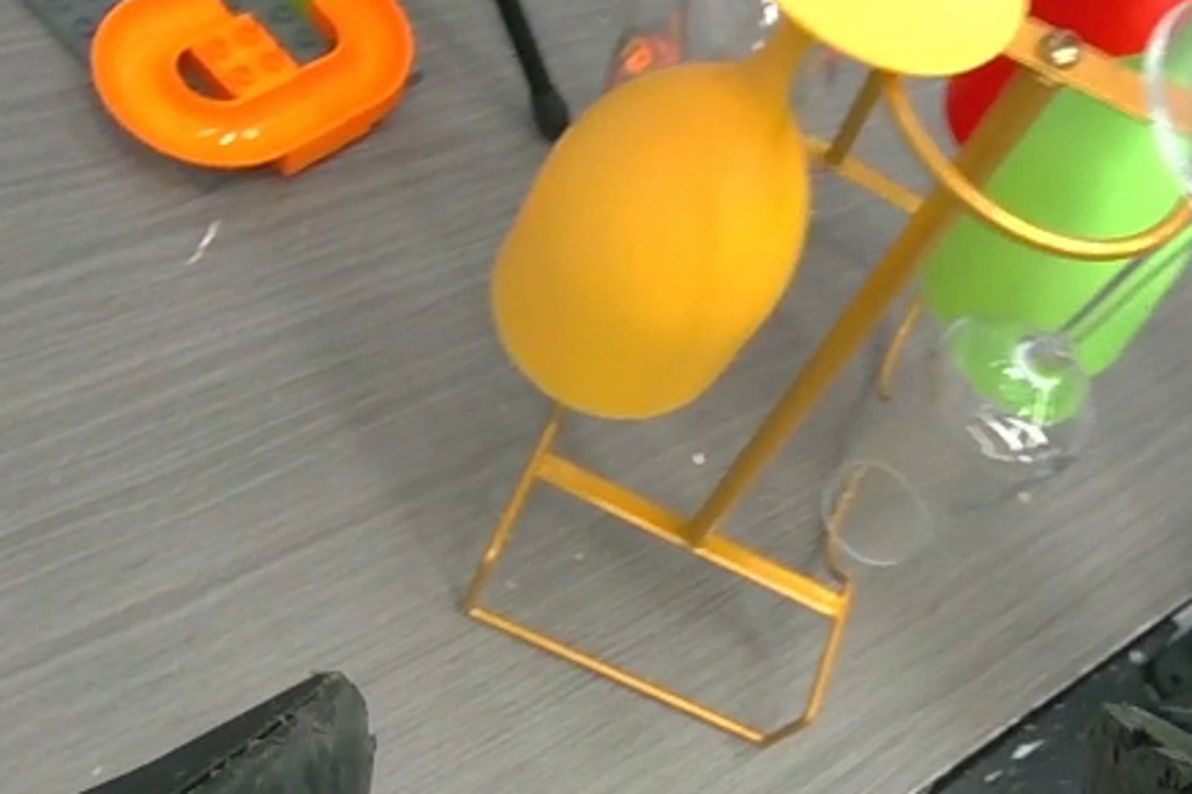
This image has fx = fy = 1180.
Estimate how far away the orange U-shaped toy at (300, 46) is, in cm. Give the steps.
Actual span ≈ 14.1 cm
Opposite edges: (122, 122), (398, 5)
Span in the image = √((398 - 122)² + (122 - 5)²) = 300 px
Depth = focal length × actual span / span in the image = 1180 × 14.1 / 300 = 55.5 cm
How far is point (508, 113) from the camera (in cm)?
59.9
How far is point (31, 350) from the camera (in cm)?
47.5
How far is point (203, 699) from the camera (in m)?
0.457
